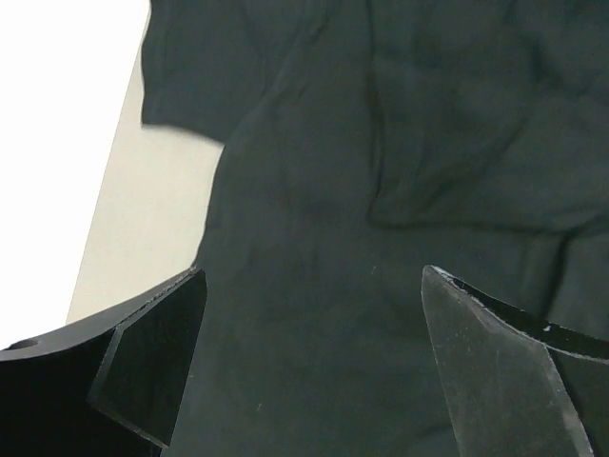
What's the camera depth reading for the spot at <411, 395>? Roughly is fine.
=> 21 cm
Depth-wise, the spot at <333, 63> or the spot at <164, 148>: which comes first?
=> The spot at <333, 63>
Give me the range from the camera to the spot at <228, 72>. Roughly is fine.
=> 28 cm
